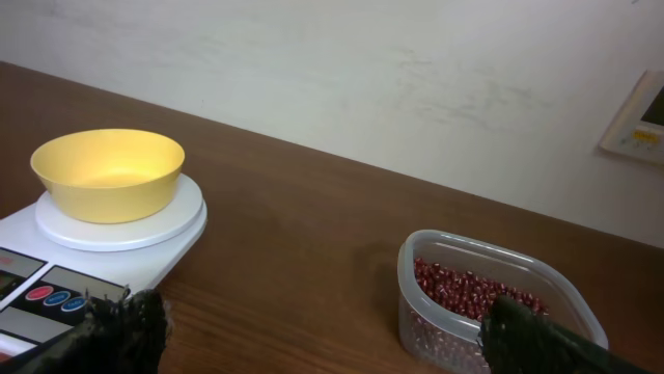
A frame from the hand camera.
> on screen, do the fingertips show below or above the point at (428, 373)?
above
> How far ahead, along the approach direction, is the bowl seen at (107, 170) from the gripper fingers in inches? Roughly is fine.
10 inches
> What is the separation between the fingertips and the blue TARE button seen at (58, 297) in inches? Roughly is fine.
10 inches
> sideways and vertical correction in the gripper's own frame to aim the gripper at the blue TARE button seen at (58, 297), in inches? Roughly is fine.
8 inches left and 4 inches down
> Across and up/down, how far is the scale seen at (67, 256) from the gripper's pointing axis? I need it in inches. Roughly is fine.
8 inches left and 4 inches down
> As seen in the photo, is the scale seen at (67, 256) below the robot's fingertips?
no
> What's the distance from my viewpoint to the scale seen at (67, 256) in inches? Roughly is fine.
11 inches
